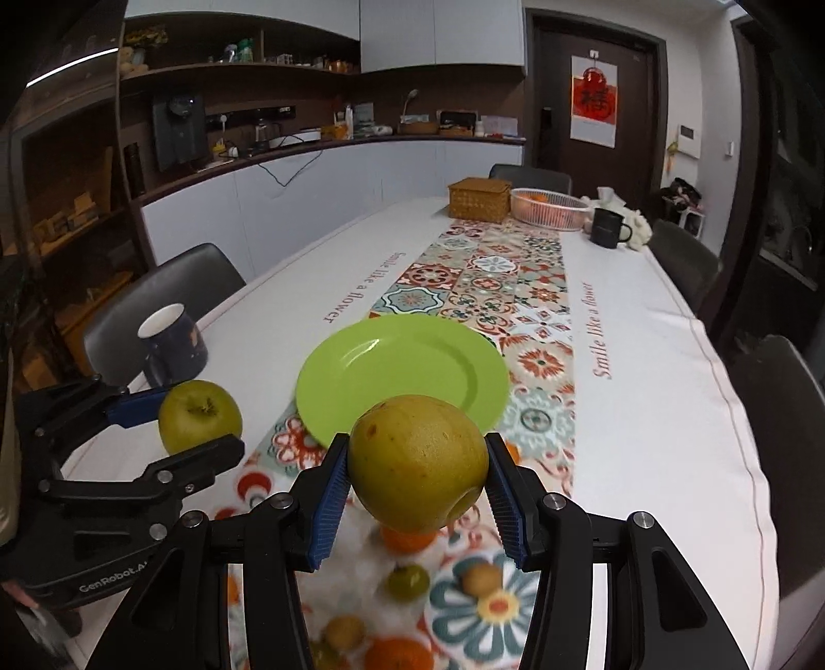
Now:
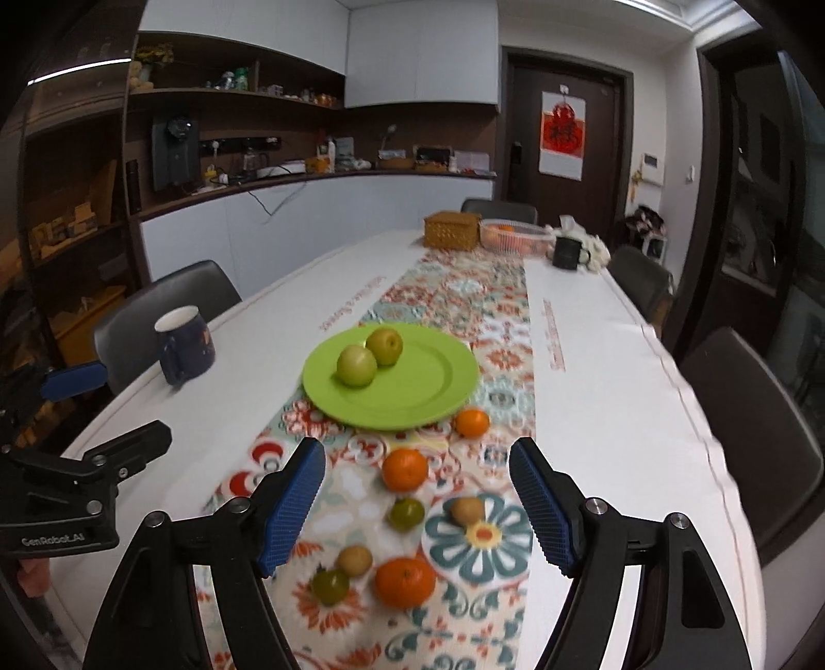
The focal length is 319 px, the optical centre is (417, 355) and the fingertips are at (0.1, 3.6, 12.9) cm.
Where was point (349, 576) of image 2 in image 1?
[337, 650]
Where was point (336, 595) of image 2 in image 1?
[324, 667]
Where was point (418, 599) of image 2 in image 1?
out of view
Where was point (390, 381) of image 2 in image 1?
[400, 393]
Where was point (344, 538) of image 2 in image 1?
[336, 600]
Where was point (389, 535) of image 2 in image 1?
[387, 603]
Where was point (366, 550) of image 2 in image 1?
[358, 622]
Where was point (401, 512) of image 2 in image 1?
[402, 583]
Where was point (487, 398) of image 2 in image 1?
[518, 419]
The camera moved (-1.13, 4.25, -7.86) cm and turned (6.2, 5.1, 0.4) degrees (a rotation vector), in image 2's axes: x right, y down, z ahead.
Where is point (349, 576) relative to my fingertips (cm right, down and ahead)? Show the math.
Same point in image 1: (337, 650)
Lens distortion: too large to triangulate
Depth by eye ≈ 18.4 cm
Right of the camera ≈ -4.9 cm
Down from the camera ≈ 15.9 cm
Offset = (right, down, depth) - fingertips = (-4.9, 15.9, 18.4) - (0.1, 3.6, 12.9) = (-5.0, 12.3, 5.5) cm
Is that point where the fingertips would close? no
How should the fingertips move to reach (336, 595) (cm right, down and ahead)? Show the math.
Same point in image 1: (324, 667)
Lens distortion: too large to triangulate
Depth by eye ≈ 16.7 cm
Right of the camera ≈ -5.5 cm
Down from the camera ≈ 16.5 cm
Offset = (right, down, depth) - fingertips = (-5.5, 16.5, 16.7) - (0.1, 3.6, 12.9) = (-5.6, 12.9, 3.8) cm
Is that point where the fingertips would close? no
